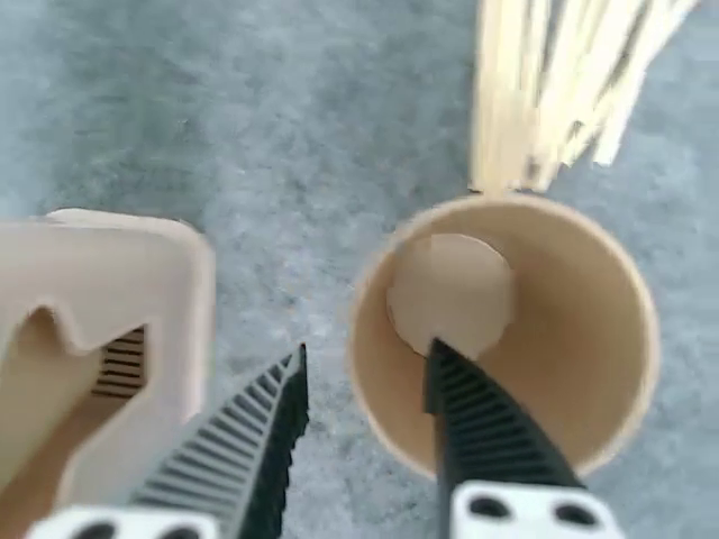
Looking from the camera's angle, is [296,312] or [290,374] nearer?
[290,374]

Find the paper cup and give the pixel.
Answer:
(562, 326)

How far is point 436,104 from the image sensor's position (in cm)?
18.1

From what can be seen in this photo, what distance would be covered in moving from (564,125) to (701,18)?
59mm

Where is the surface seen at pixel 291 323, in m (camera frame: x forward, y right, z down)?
(0.196, -0.022, 0.023)

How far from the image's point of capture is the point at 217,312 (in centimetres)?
19.7

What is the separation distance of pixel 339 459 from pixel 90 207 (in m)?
0.137

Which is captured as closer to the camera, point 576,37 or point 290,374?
point 290,374

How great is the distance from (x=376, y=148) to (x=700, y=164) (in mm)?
115

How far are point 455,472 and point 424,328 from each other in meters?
0.114

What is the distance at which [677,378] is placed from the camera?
0.198 m

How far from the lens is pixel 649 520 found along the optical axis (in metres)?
0.209

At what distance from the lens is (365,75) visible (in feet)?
0.592

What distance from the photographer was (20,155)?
0.193 m

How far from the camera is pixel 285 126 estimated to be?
183 mm

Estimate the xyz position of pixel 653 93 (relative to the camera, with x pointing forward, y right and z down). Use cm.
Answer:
(18.0, 10.8, -6.0)

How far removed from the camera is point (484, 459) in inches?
3.42
